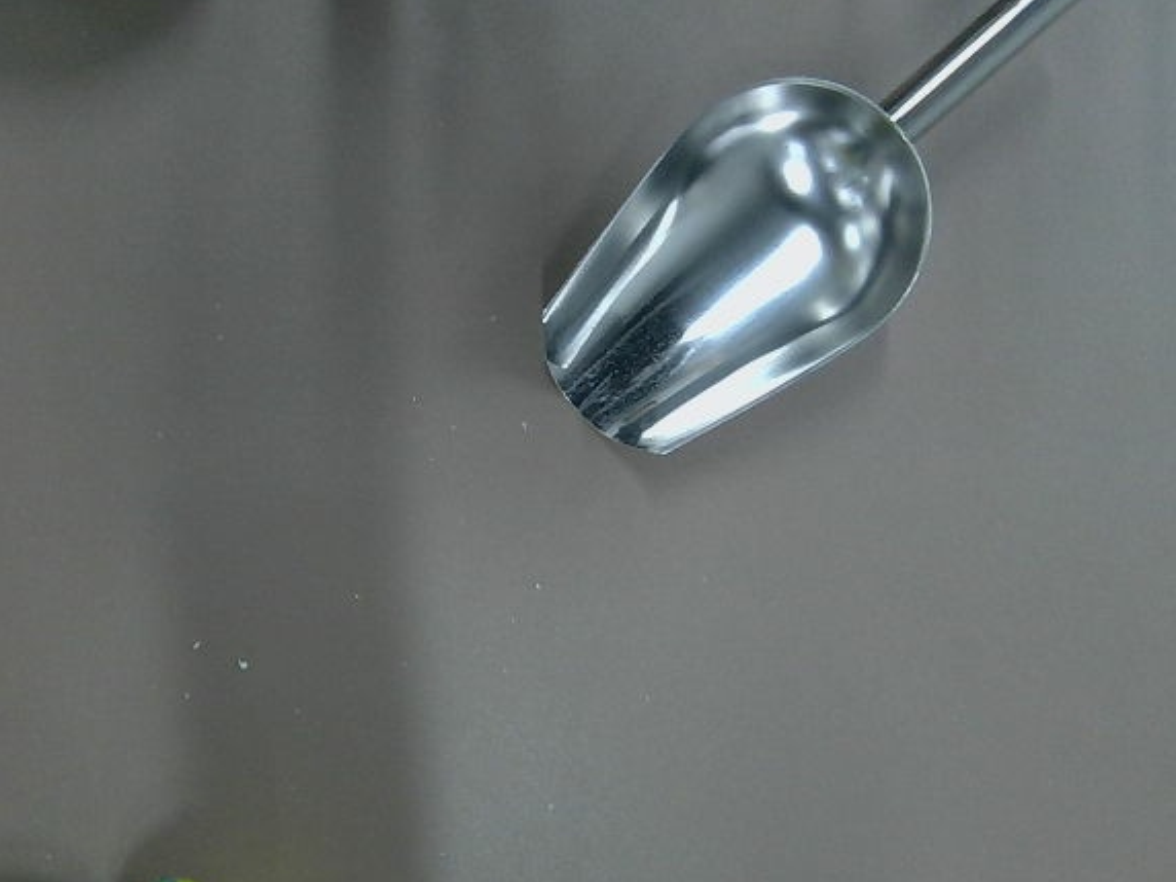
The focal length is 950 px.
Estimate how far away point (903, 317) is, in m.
0.373
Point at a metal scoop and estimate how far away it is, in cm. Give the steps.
Pixel: (741, 299)
Edge pixels: (755, 87), (923, 255)
Span in pixels = sqrt((923 - 755)**2 + (255 - 87)**2) = 238 px
True span ~ 8.4 cm
Distance from the camera = focal length * true span / span in pixels = 950 * 8.4 / 238 = 33.5 cm
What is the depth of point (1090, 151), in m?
0.373
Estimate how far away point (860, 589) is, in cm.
37.5
